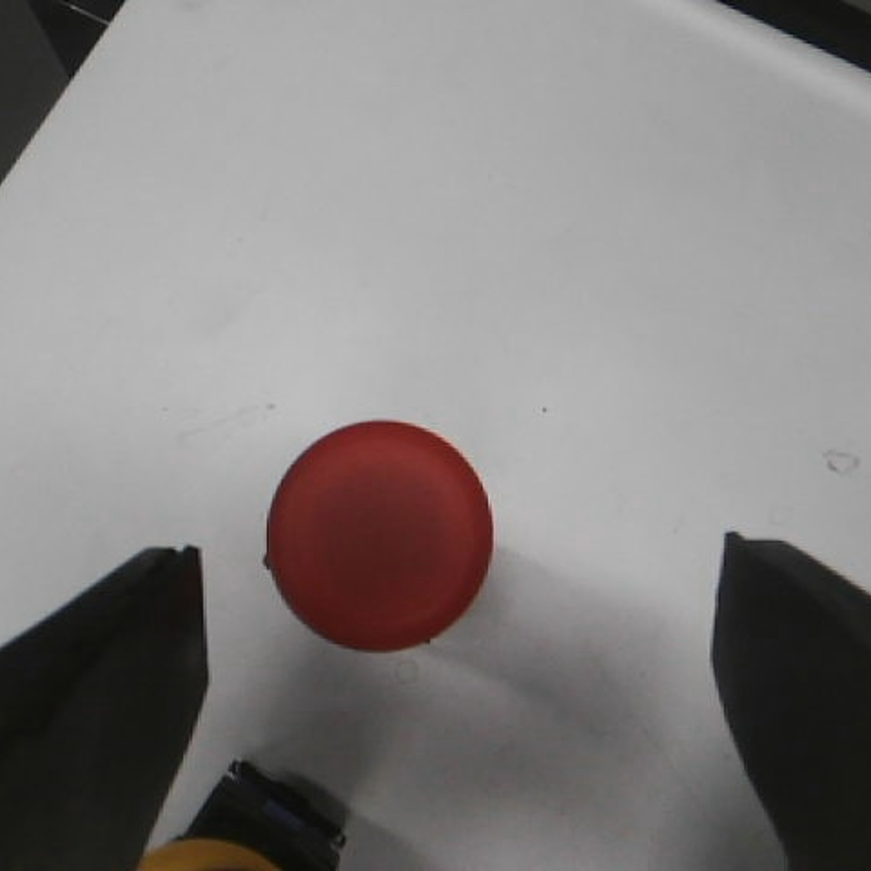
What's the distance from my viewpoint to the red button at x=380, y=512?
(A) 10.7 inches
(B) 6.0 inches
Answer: B
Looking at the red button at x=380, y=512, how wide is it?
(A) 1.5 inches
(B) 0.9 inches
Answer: A
